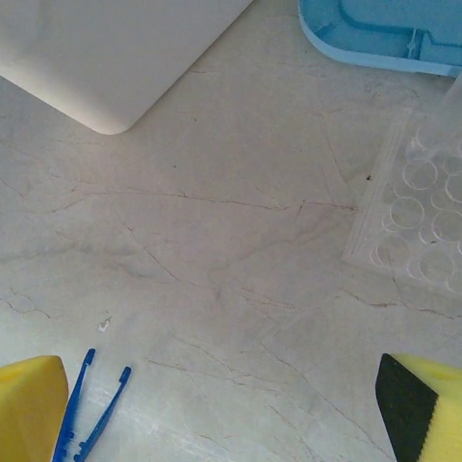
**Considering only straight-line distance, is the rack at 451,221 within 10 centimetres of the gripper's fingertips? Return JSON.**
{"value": false}

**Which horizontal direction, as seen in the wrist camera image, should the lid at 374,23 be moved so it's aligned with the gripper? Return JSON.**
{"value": "left"}

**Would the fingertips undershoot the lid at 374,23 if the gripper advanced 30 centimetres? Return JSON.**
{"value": false}

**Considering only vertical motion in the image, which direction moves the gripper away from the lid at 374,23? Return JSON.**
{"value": "down"}

